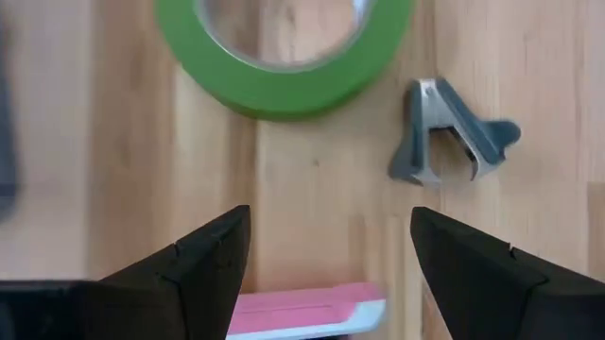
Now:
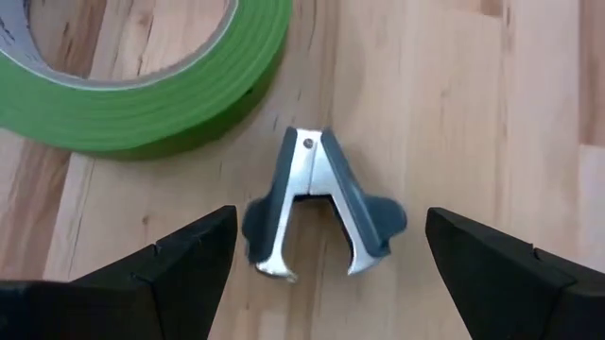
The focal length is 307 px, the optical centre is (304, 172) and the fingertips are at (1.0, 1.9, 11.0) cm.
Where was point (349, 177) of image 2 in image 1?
[464, 110]
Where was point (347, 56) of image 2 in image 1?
[443, 20]
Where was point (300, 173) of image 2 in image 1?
[428, 112]
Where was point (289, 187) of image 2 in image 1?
[424, 123]
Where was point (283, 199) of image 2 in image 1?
[422, 132]
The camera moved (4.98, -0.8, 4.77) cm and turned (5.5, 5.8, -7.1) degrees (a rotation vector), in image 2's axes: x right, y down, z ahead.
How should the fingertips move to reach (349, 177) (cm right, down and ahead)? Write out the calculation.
Match in image 1: (464, 110)
Lens distortion: small
Corrected for the turn = (464, 110) rotated by (-5.5, -5.8, 7.1) degrees = (429, 159)
Parallax in x = 429 - 349 = 80 px
Pixels from centre = 429 - 304 = 125 px
Depth = (focal length * move right - pixels from centre * move ahead) / parallax = (307 * 4.98 - 125 * 4.77) / 80 = (1528.86 - 596.25) / 80 = 932.61 / 80 = 11.7 cm
Right of the camera = (x - centre x) * depth / focal length = (349 - 304) * 11.7 / 307 = 1.7 cm
Down from the camera = (y - centre y) * depth / focal length = (177 - 172) * 11.7 / 307 = 0.2 cm
Offset = (right, down, depth) - fingertips = (1.7, 0.2, 11.7) - (1.0, 1.9, 11.0) = (0.7, -1.7, 0.7) cm
Would closing now pinch that exact spot? maybe
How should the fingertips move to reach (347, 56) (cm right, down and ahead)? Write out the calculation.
Match in image 1: (443, 20)
Lens distortion: small
Corrected for the turn = (443, 20) rotated by (-5.5, -5.8, 7.1) degrees = (417, 75)
Parallax in x = 417 - 347 = 70 px
Pixels from centre = 417 - 304 = 113 px
Depth = (focal length * move right - pixels from centre * move ahead) / parallax = (307 * 4.98 - 113 * 4.77) / 70 = (1528.86 - 539.01) / 70 = 989.85 / 70 = 14.1 cm
Right of the camera = (x - centre x) * depth / focal length = (347 - 304) * 14.1 / 307 = 2.0 cm
Down from the camera = (y - centre y) * depth / focal length = (56 - 172) * 14.1 / 307 = -5.3 cm
Offset = (right, down, depth) - fingertips = (2.0, -5.3, 14.1) - (1.0, 1.9, 11.0) = (1.0, -7.2, 3.1) cm
Would closing now pinch that exact spot? no
